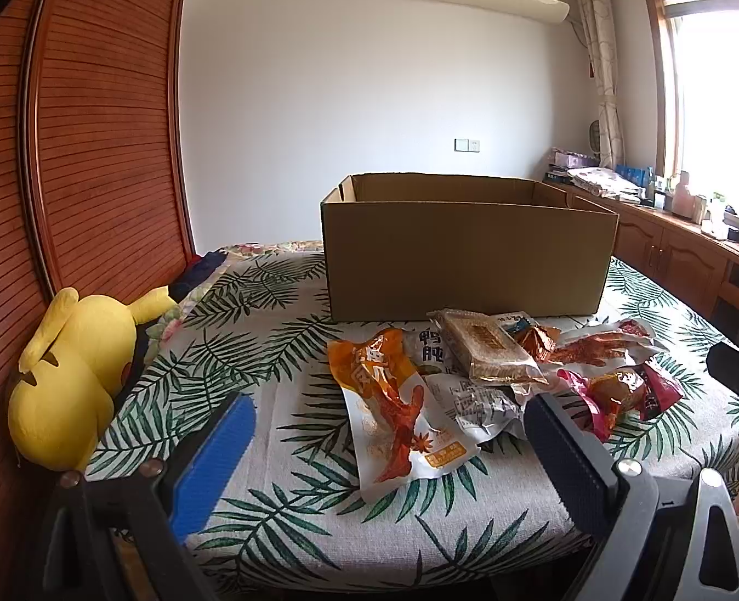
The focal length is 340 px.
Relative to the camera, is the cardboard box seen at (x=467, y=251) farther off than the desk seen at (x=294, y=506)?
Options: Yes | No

Yes

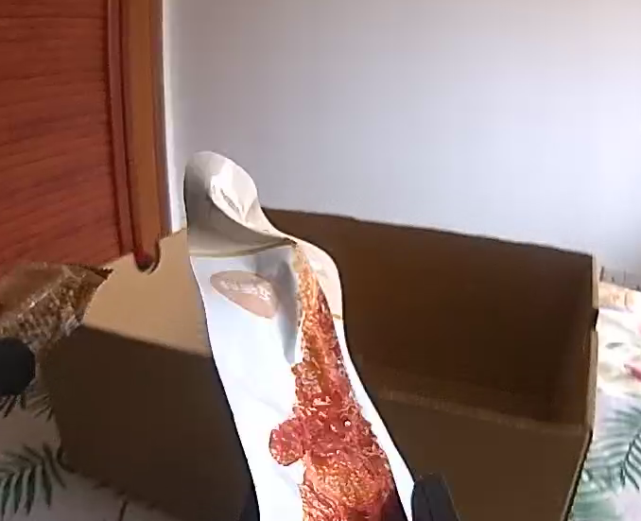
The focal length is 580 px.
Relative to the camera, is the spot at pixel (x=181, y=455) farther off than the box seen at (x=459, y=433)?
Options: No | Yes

Yes

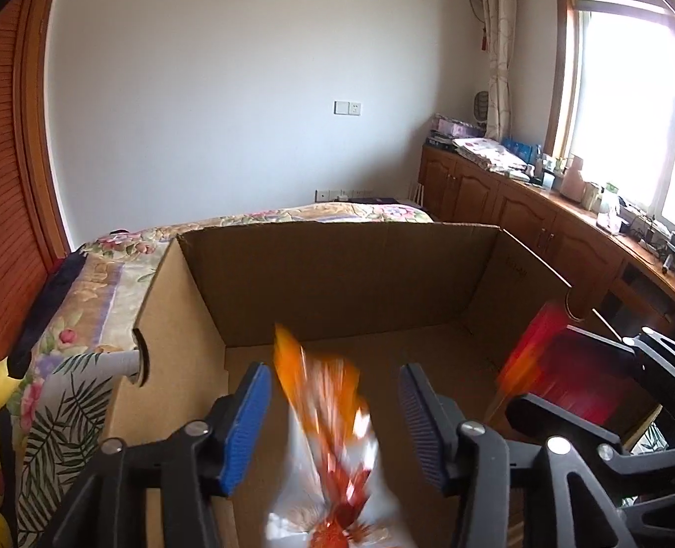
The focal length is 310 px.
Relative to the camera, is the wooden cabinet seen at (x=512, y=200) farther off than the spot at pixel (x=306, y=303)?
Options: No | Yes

Yes

